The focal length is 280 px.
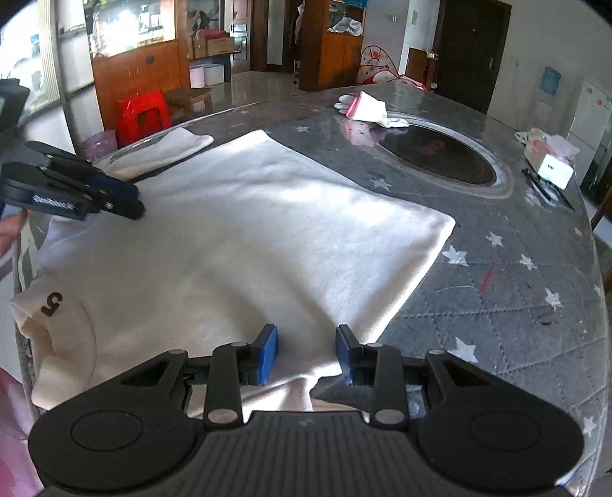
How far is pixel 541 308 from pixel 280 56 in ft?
16.109

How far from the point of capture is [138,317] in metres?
0.167

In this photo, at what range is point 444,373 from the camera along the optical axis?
0.228ft

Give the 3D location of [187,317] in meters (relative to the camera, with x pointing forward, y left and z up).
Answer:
(0.172, 0.077, -0.035)

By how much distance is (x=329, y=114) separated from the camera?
0.475 meters

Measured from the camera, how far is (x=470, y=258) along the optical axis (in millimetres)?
236

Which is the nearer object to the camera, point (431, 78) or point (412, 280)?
point (412, 280)

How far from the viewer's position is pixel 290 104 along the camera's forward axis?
0.510m

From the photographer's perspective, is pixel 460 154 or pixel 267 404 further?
pixel 460 154

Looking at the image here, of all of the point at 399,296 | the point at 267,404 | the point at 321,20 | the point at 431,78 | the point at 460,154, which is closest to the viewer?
the point at 267,404

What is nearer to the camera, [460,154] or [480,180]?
[480,180]

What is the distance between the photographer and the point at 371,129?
436mm

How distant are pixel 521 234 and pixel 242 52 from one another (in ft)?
16.702

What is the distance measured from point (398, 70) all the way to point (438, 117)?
3279 mm

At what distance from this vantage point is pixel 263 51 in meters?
3.733

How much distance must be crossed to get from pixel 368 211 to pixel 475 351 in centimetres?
15.5

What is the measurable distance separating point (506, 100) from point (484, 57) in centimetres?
71.0

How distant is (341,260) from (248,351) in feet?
0.425

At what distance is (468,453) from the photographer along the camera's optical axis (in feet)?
0.130

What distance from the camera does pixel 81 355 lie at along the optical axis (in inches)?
5.41

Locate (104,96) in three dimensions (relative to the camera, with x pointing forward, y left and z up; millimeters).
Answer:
(1292, 1351, 1124)

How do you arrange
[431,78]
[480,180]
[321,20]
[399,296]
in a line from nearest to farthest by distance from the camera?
[399,296] < [480,180] < [321,20] < [431,78]

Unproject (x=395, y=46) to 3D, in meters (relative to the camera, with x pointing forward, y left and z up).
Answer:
(2.706, -1.147, 2.774)
